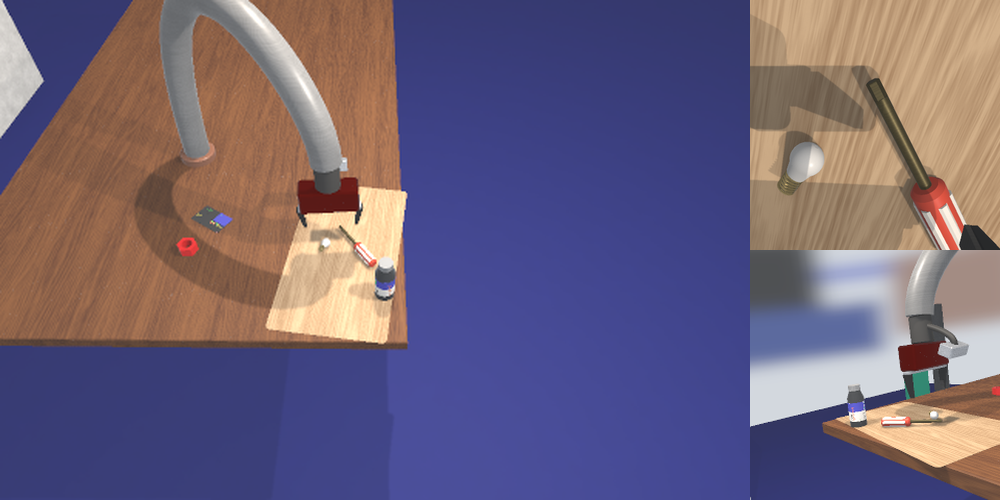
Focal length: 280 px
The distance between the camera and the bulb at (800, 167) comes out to 15 cm.
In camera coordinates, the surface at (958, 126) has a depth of 17 cm.
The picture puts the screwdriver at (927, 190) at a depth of 16 cm.
